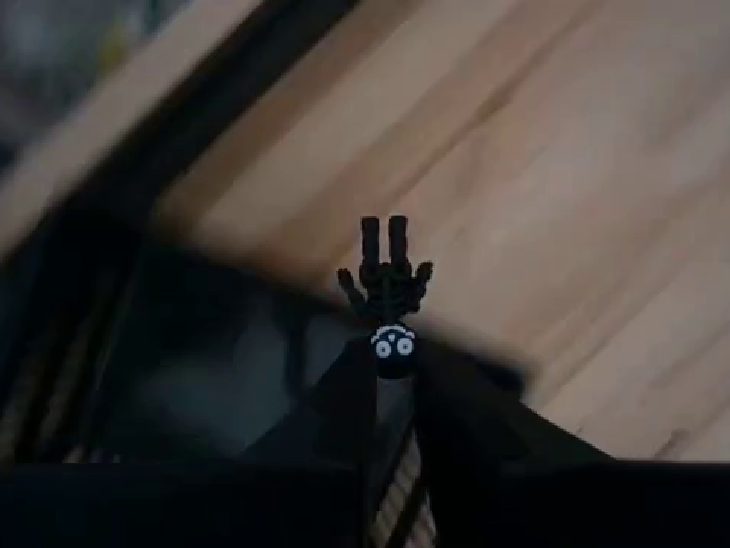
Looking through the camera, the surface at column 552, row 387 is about 8.7in away.
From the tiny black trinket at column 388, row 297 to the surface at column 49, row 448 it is 6.3in.
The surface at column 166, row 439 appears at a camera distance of 7.6in.
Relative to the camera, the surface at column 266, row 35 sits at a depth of 6.6in.
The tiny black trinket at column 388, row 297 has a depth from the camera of 4.1in.
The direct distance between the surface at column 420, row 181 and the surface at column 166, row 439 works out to 5.7in.
